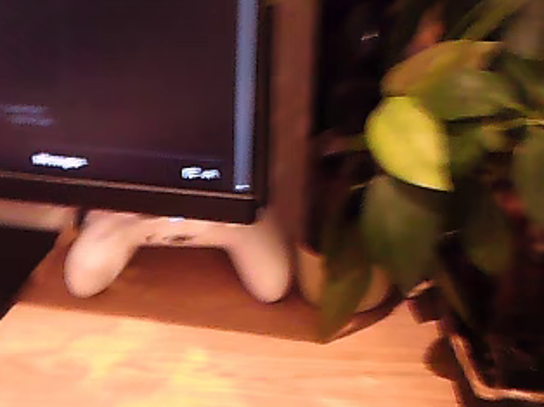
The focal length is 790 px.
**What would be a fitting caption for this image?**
Game controller behind a screen, beside a leafy plant

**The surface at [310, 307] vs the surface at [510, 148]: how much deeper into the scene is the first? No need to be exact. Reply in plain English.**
19 cm behind.

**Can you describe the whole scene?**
A dark screen with a black frame fills the upper left, with some small, unreadable bright text near its bottom edge. The two grips of a pale game controller show below it on a light wooden surface. A leafy plant stands on the right against a dark background, with one bright yellow-green leaf standing out.

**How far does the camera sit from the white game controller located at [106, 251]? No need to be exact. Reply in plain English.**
Maybe 56 cm.

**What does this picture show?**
A blurry view of a pale game controller on a wooden surface, partly hidden behind the lower edge of a dark screen, with a leafy green plant to the right.

